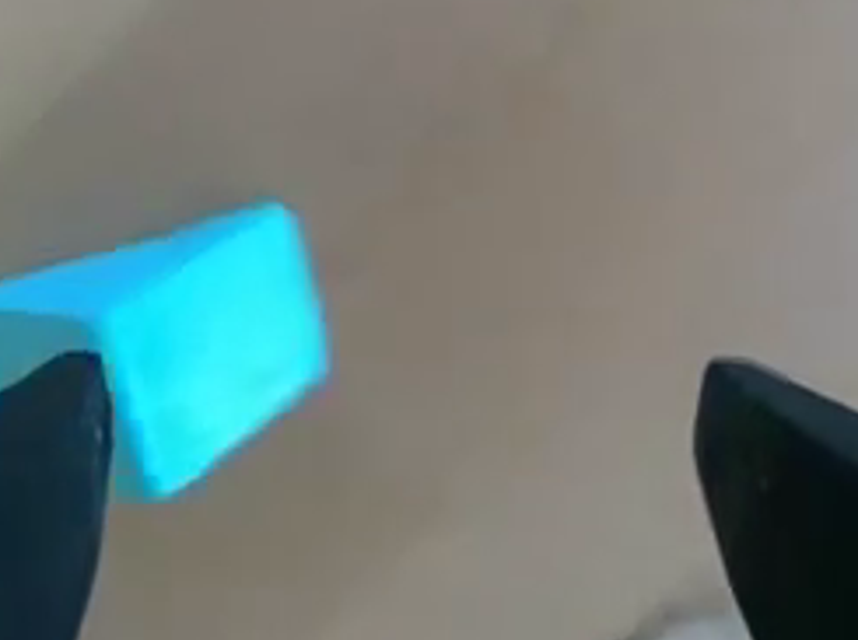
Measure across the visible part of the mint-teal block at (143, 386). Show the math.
True size ≈ 3.6 cm
Endpoints: (104, 253), (174, 491)
Size in the image = √((174 − 104)² + (491 − 253)²) = 248 px
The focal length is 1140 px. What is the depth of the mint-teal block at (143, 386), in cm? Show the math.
Depth = focal length × true size ÷ size in the image = 1140 × 3.6 ÷ 248 = 16.5 cm
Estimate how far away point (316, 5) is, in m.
0.168
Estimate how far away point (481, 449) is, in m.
0.191
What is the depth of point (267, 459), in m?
0.186
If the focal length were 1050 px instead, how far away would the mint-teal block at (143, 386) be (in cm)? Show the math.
Depth = focal length × true size ÷ size in the image = 1050 × 3.6 ÷ 248 = 15.2 cm
